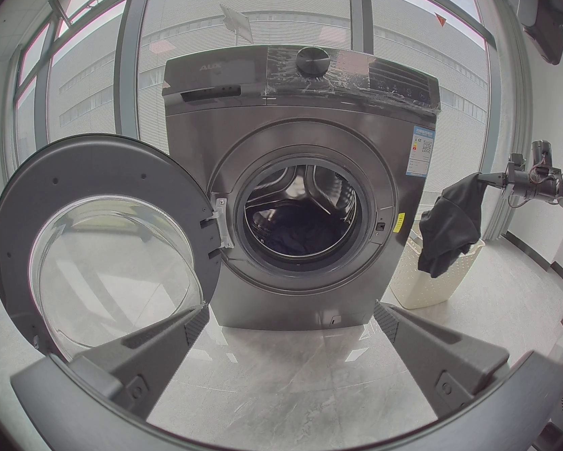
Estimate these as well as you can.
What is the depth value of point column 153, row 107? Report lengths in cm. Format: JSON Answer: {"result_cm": 87.2}
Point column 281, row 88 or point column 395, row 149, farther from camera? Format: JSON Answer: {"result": "point column 395, row 149"}
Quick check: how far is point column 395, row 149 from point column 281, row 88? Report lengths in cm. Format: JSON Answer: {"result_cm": 25.9}
